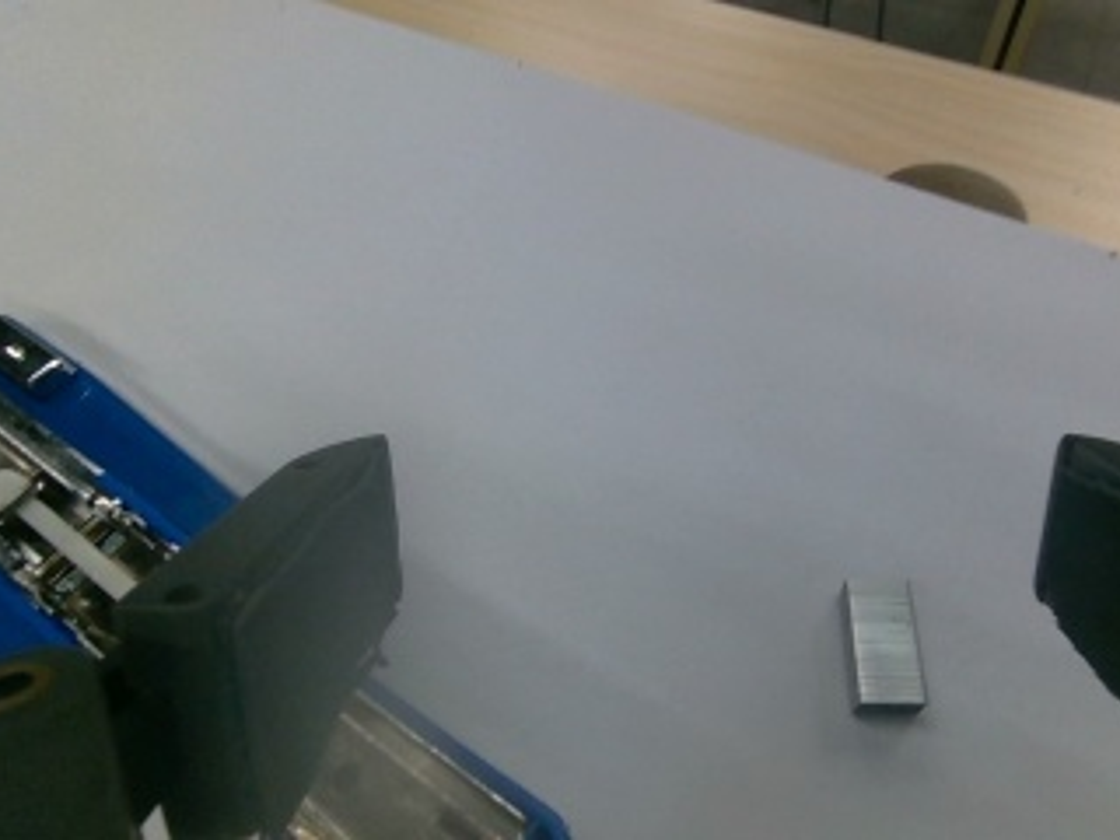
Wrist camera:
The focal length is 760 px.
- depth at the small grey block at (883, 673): 14.2 centimeters
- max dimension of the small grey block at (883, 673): 2.4 centimeters
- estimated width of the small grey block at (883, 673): 1.3 centimeters
